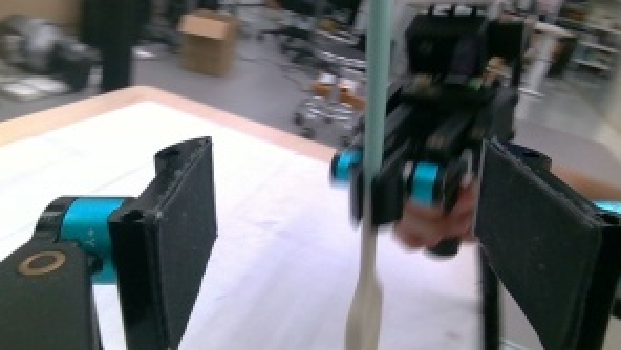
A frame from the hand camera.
Report the depth value at the spatula near column 380, row 55.
A. 0.046 m
B. 0.084 m
C. 0.025 m
D. 0.152 m
=> D. 0.152 m
What depth would a depth sensor at the camera report for the surface at column 150, row 172?
A. 1.024 m
B. 0.495 m
=> B. 0.495 m
Please estimate how far the spatula near column 380, row 55 lies from the surface at column 150, row 172.
A. 0.625 m
B. 0.398 m
C. 0.254 m
=> B. 0.398 m
The surface at column 565, row 26 — depth?
A. 8.428 m
B. 4.506 m
=> B. 4.506 m
